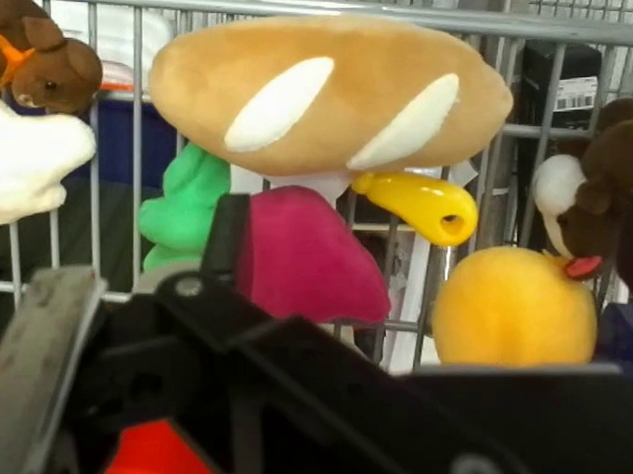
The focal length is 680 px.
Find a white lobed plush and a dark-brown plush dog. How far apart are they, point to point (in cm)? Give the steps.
White lobed plush: pixel (7, 158), depth: about 28.5 cm
Dark-brown plush dog: pixel (625, 161), depth: about 25.8 cm
Offset across the image: about 24.6 cm
Depth offset = 28.5 - 25.8 = 2.7 cm
Straight-line distance = sqrt(offset across the image^2 + depth offset^2) = sqrt(24.6^2 + 2.7^2) = 24.7 cm
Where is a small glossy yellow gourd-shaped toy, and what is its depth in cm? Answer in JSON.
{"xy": [420, 205], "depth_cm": 29.3}
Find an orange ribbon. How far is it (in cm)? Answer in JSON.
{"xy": [17, 57], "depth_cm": 27.1}
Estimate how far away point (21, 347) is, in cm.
9.8
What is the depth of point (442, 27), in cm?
28.2
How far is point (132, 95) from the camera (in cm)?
30.7
